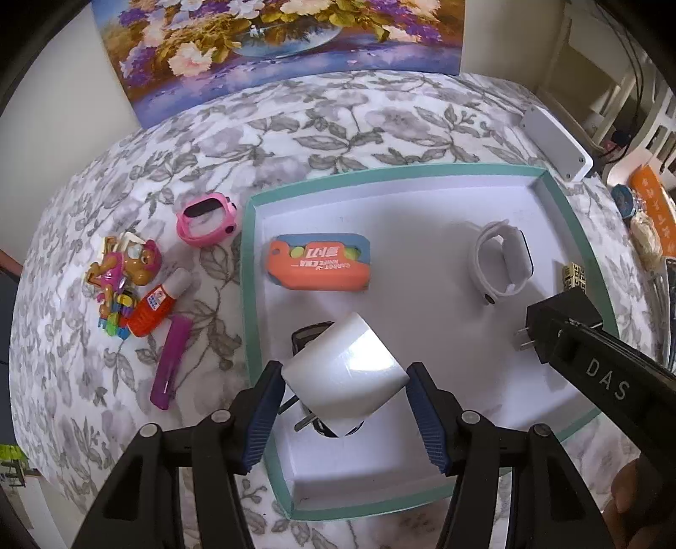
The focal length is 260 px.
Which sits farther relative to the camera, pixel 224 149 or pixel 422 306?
pixel 224 149

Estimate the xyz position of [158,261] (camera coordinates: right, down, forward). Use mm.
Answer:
(-170, -33, 195)

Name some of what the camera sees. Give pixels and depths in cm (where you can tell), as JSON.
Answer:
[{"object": "white plug charger", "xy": [350, 372], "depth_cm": 9.8}, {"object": "orange glue bottle", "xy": [158, 305], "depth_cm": 17.5}, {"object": "orange knife case", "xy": [319, 262], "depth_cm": 16.6}, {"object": "pink watch", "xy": [207, 217], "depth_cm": 21.6}, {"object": "purple stick", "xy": [170, 362], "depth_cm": 16.7}, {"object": "white smart band", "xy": [500, 263]}]

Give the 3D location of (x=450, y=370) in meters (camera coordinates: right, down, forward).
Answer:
(0.073, 0.050, 0.160)

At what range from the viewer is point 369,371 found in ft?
0.326

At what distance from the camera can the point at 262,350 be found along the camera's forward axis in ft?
0.542

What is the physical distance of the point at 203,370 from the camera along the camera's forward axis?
17.3cm

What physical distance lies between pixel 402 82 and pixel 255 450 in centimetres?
43.6

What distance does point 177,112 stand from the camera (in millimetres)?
304

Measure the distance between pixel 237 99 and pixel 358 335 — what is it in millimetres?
410

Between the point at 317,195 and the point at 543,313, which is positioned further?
the point at 317,195

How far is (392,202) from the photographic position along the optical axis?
0.203 m

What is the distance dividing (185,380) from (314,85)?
39.7 cm

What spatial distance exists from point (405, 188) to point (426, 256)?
64mm

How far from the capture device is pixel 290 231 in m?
0.200

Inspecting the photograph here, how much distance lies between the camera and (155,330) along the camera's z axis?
0.608 ft

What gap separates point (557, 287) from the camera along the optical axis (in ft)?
0.560

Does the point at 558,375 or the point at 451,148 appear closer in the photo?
the point at 558,375
